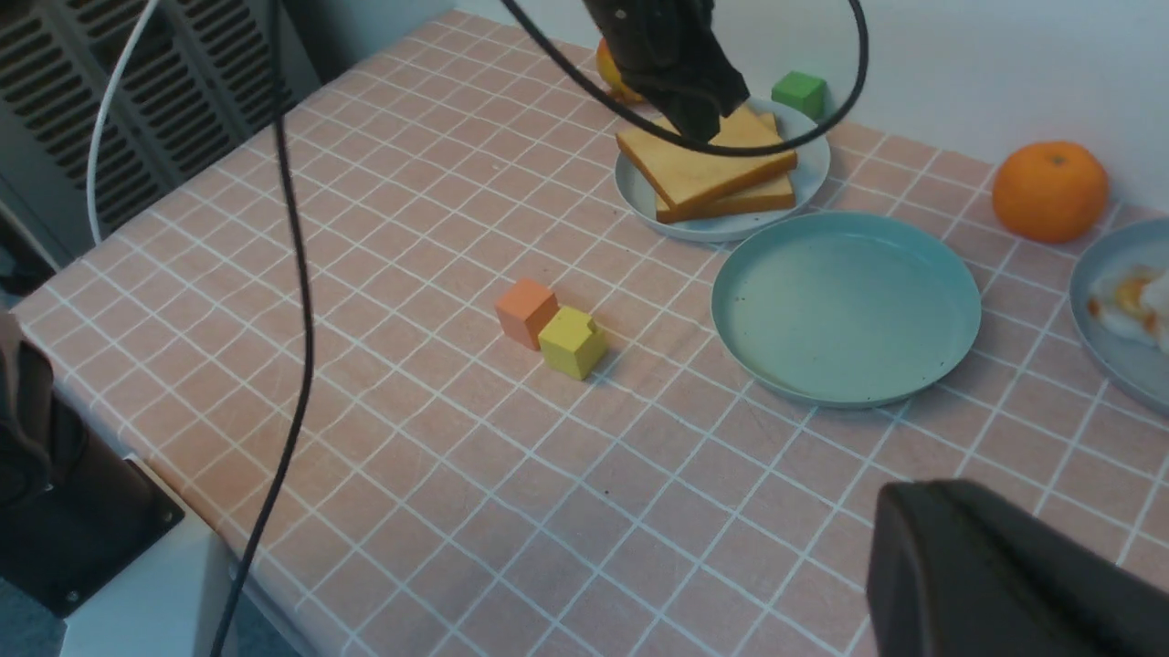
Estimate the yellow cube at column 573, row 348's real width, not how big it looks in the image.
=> approx. 46 millimetres
